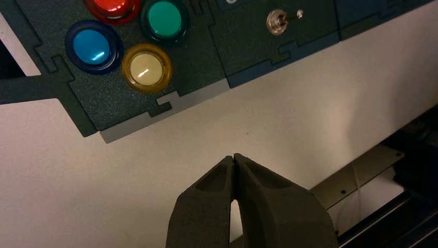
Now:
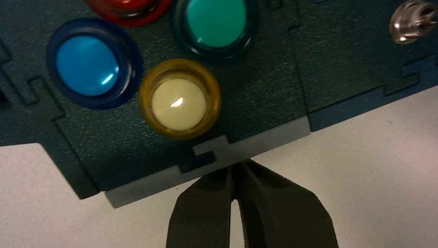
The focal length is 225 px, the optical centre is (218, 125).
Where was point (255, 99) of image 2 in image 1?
moved
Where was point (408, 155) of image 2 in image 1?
hidden
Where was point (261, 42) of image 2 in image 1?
moved
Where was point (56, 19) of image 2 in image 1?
moved
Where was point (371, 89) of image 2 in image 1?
moved
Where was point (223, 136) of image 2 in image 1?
moved
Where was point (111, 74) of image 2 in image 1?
moved
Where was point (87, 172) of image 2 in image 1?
moved
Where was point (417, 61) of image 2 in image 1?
moved
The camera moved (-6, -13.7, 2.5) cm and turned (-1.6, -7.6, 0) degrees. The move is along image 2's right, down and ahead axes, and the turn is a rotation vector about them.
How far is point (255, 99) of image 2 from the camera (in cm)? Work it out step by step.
In image 1: it moved, so can't triangulate
Estimated depth ≈ 9.7 cm
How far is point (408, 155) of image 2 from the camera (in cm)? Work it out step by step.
In image 1: hidden, so can't triangulate
Estimated depth ≈ 22.1 cm
